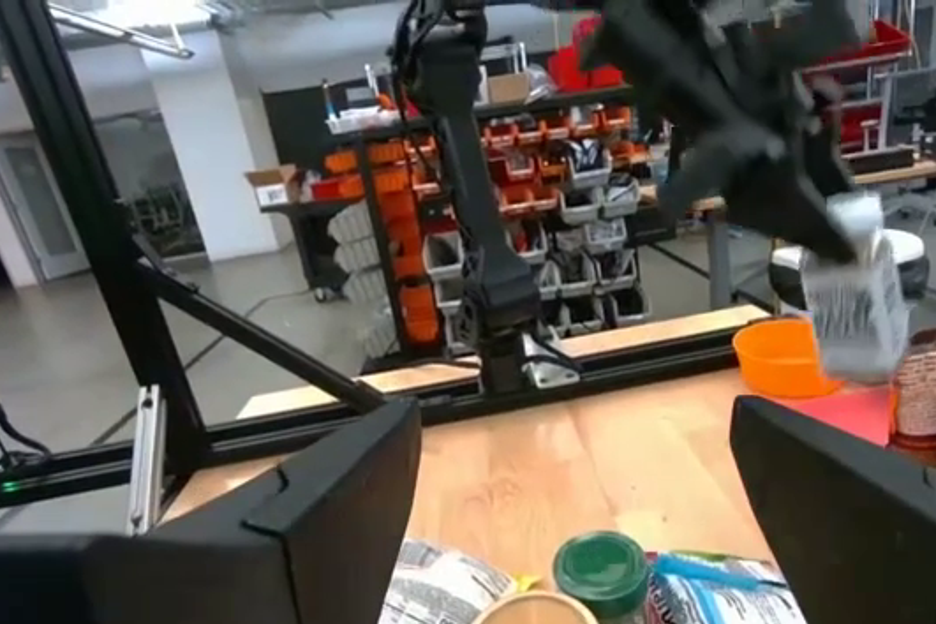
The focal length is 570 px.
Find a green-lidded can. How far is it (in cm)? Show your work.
Pixel: (600, 568)
Endpoints: (556, 582), (647, 582)
Size in the image = 647 - 556 = 91 px
True size ≈ 4.1 cm
Distance from the camera = focal length * true size / size in the image = 570 * 4.1 / 91 = 25.7 cm
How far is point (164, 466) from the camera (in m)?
0.608
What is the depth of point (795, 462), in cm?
8.5
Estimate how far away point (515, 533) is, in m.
0.456
